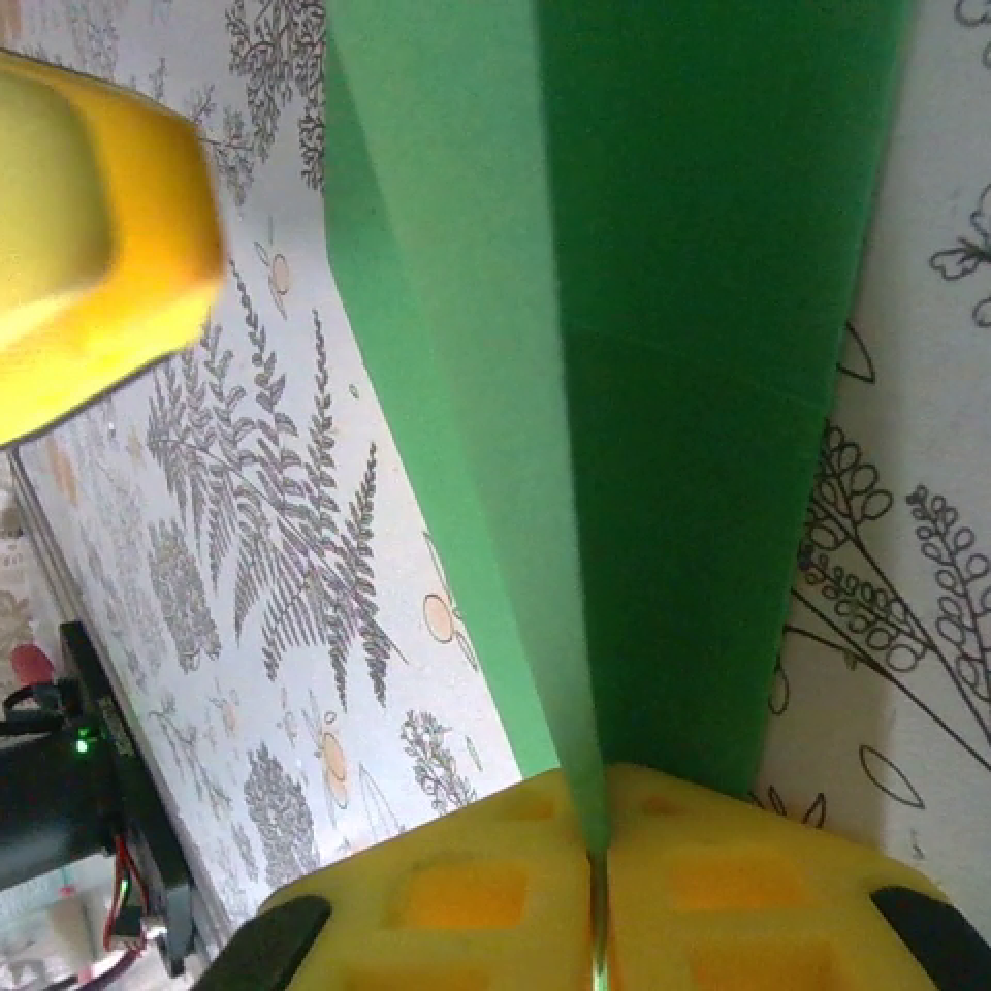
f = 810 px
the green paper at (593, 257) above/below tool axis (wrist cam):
59 mm up.
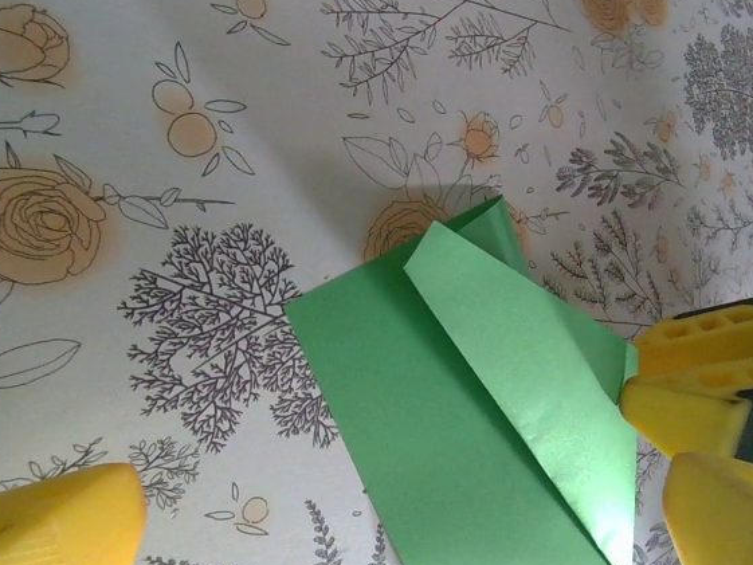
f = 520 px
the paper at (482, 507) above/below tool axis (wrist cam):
76 mm down.
